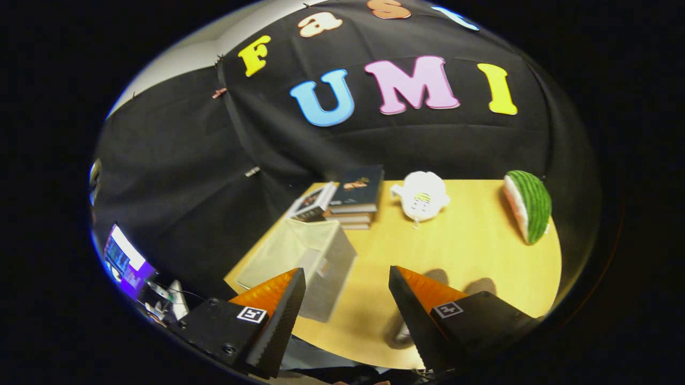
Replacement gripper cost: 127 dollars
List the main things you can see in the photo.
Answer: Table, books, pale box, white plush toy, watermelon-like toy, colorful letters, black curtain, screen, gripper jaws
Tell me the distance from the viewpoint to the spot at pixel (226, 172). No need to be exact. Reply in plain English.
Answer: 38 inches, roughly.
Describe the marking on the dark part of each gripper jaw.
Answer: Each jaw has a small black and white square marker on it.
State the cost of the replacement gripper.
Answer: The replacement gripper costs 127 dollars.
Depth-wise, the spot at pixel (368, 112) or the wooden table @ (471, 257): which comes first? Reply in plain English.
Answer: the wooden table @ (471, 257)
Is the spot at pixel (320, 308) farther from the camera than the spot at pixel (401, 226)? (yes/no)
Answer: no
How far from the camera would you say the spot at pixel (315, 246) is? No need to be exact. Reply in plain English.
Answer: About 22 inches.
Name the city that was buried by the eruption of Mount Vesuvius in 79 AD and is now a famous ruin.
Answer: Pompeii was buried by the eruption of Mount Vesuvius in 79 AD.
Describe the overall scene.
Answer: A round fisheye view shows a light wooden table in front of a black cloth decorated with colorful letters. A pale box, some books, a white plush toy and a watermelon-like object sit on the table. Two black and orange gripper jaws reach in from the bottom, and a lit screen is visible at the left.
